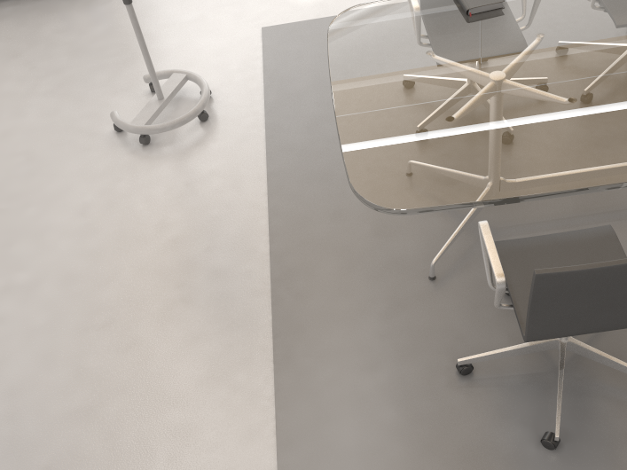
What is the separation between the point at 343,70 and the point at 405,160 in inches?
24.0

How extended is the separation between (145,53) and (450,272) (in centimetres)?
196

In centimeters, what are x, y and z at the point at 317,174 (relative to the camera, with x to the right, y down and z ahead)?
(2, -29, 379)

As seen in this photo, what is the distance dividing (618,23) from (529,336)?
1400 millimetres

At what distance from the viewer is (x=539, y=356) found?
288cm

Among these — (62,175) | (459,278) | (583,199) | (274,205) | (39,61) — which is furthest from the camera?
(39,61)

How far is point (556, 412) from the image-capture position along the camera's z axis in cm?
261

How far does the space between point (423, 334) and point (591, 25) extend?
1364 millimetres

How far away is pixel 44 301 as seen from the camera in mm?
3460

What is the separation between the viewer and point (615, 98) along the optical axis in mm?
2728

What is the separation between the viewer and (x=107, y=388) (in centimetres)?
307

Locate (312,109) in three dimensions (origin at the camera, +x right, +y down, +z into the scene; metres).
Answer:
(0.00, -0.66, 4.17)

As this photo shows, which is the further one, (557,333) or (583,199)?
(583,199)

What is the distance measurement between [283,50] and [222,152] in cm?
92

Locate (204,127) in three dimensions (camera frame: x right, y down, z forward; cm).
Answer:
(-58, -57, 420)

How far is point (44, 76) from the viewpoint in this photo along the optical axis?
4801 mm

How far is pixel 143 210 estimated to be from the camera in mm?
3797

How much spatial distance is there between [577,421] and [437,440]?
0.49 meters

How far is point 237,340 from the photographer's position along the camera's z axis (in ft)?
10.3

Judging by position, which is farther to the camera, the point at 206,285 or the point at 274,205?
the point at 274,205

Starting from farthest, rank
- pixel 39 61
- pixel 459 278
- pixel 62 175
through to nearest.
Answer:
1. pixel 39 61
2. pixel 62 175
3. pixel 459 278

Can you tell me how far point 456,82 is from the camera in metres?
2.93

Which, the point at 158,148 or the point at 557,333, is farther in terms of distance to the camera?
the point at 158,148
